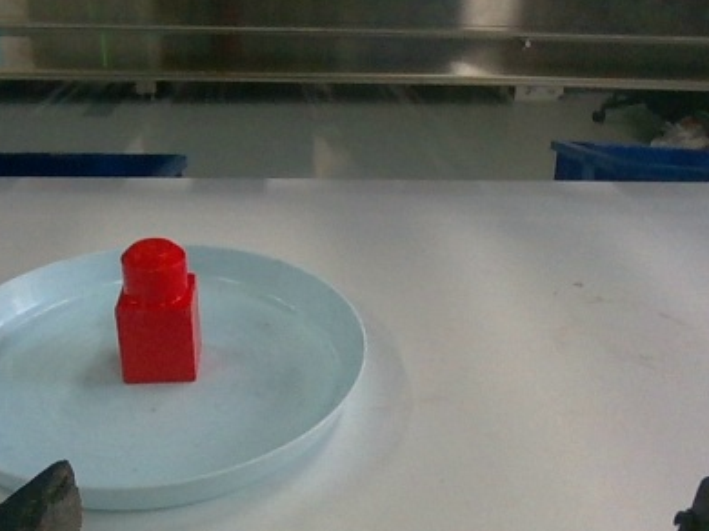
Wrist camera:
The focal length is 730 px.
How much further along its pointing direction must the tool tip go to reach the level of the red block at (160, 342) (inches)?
Measured along the approach axis, the fingertips are short of the red block at (160, 342) by 7.2 in.
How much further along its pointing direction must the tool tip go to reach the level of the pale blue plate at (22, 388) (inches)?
Measured along the approach axis, the fingertips are short of the pale blue plate at (22, 388) by 7.0 in.
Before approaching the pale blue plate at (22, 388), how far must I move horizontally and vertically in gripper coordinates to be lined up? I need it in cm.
The alignment correction needed for the pale blue plate at (22, 388) in the gripper's frame is 13.8 cm left and 10.9 cm down.
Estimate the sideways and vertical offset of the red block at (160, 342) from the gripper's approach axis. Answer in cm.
Aligning the claw with the red block at (160, 342) in gripper coordinates takes 7.7 cm left and 8.8 cm down.
